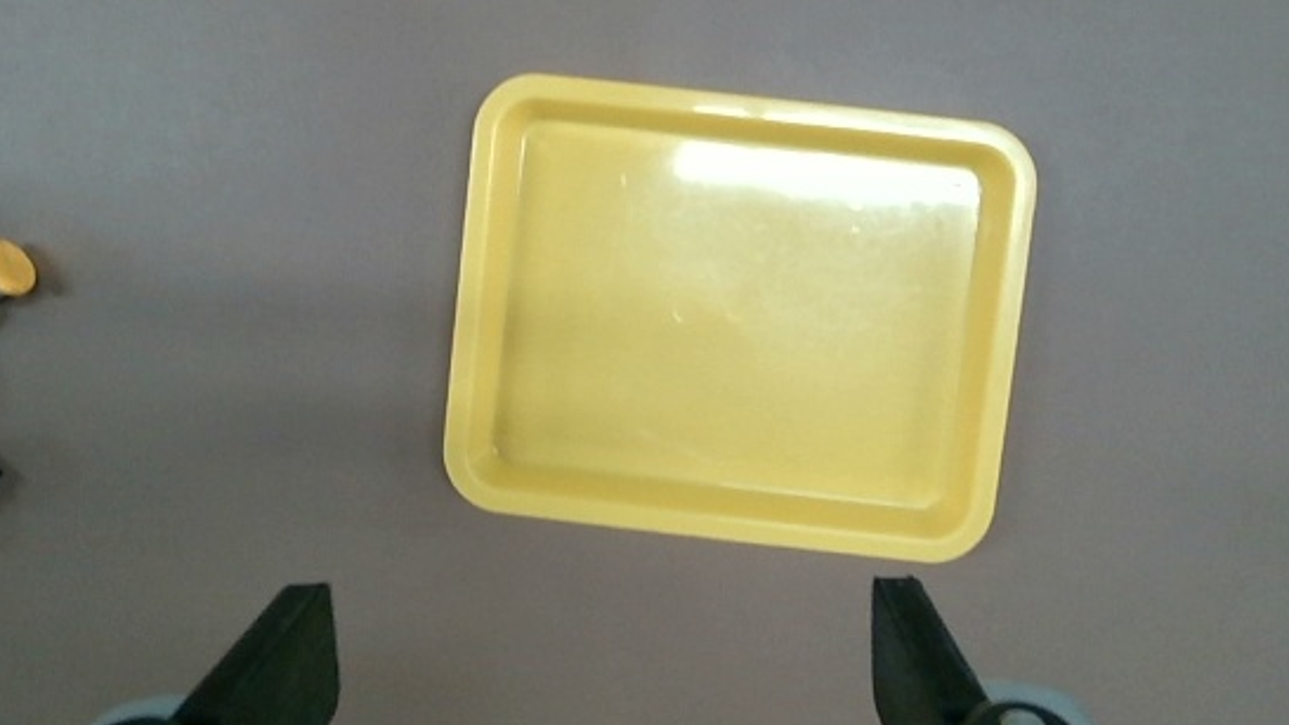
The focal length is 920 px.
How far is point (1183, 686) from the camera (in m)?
0.568
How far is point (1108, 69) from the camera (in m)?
0.550
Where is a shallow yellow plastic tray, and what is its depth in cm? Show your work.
Location: (740, 308)
Opposite edges: (462, 286), (1013, 349)
Apparent span = sqrt((1013 - 462)^2 + (349 - 286)^2) = 555 px
Physical span: about 32.8 cm
Distance from the camera = focal length * physical span / apparent span = 920 * 32.8 / 555 = 54.4 cm
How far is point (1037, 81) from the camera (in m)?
0.552
